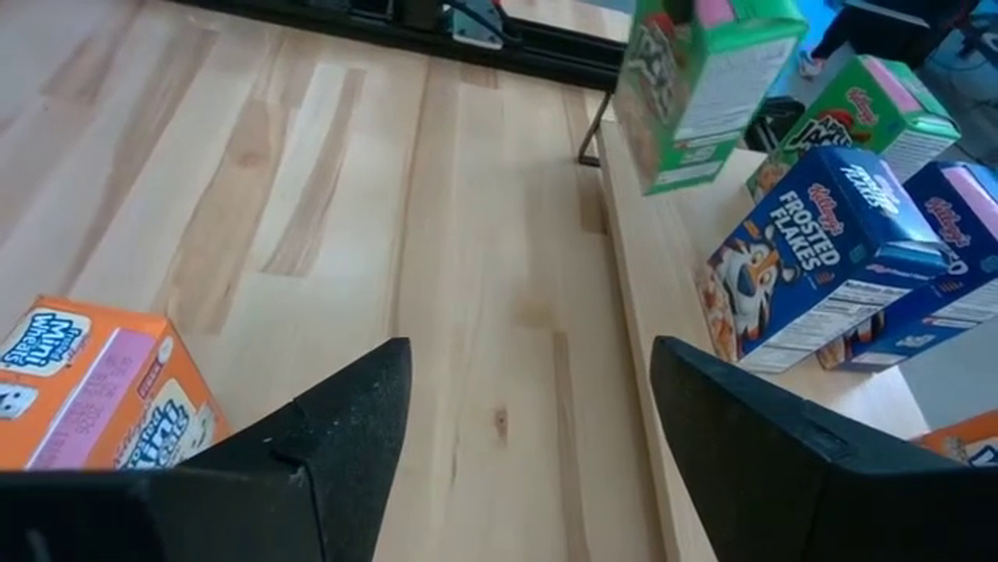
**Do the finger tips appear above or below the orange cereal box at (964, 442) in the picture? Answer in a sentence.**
The finger tips appear above the orange cereal box at (964, 442) in the picture.

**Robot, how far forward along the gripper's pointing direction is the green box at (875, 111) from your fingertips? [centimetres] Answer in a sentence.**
Ignoring sideways offset, the green box at (875, 111) is ahead of the fingertips along the approach axis by 24 centimetres.

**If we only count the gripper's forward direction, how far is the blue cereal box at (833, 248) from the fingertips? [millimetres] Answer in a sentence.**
The fingertips would come level with the blue cereal box at (833, 248) after a forward move of 135 millimetres.

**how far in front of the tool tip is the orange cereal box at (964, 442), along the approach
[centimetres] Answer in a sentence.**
Depth-wise, along the approach, the orange cereal box at (964, 442) lies in front of the fingers by 10 centimetres.

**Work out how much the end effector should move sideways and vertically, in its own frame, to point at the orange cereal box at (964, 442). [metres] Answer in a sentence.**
The in-plane displacement from the gripper axis to the orange cereal box at (964, 442) amounts to 0.21 metres right and 0.10 metres down.

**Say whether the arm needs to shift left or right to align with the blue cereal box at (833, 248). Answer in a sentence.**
The blue cereal box at (833, 248) is positioned to the gripper's right.

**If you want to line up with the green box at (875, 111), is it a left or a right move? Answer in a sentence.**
Measured against the claw, the green box at (875, 111) lies right.

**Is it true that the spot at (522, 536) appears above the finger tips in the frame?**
No.

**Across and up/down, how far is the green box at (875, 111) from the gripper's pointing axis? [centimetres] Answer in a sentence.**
Aligning the claw with the green box at (875, 111) in the gripper's own frame takes 23 centimetres right and 4 centimetres up.

